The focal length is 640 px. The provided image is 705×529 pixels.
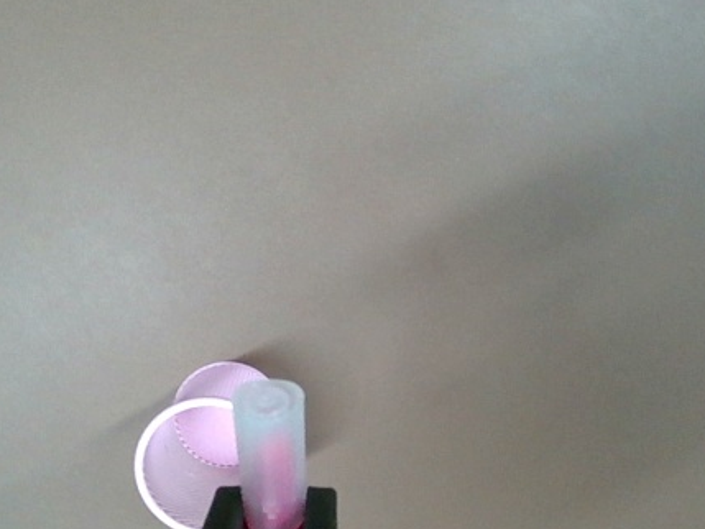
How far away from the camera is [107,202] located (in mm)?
450

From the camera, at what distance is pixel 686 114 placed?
473mm

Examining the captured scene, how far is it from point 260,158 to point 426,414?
226mm

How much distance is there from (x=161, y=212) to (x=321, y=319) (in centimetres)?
13.9

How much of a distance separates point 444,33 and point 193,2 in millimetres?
174

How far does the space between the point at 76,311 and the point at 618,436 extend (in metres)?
0.421

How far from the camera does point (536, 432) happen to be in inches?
19.22

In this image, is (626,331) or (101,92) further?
(626,331)

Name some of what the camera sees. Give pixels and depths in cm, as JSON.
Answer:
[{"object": "pink cup", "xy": [178, 464], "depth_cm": 43.3}, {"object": "pink marker", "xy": [273, 442], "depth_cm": 14.1}]

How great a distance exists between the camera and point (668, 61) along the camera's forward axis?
0.469 metres

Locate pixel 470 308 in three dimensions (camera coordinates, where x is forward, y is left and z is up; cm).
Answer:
(47.6, -8.7, -3.3)

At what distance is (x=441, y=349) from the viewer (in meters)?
0.477

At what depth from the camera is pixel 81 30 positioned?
43.8cm

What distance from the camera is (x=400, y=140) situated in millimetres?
460

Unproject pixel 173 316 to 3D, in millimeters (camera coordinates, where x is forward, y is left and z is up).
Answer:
(460, 132, -38)

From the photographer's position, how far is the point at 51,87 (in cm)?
44.0

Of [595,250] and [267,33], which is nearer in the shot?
[267,33]
